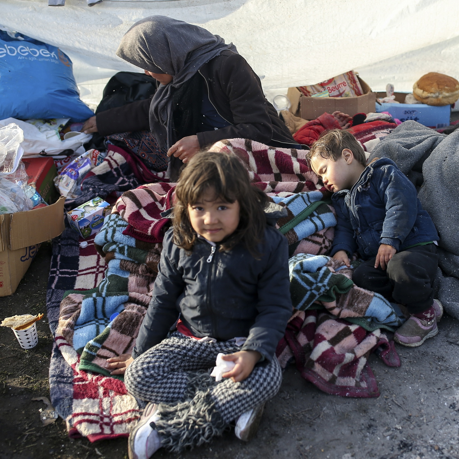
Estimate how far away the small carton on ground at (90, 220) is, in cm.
335.5
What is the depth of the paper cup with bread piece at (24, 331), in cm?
240.0
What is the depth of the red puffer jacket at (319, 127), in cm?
397.7
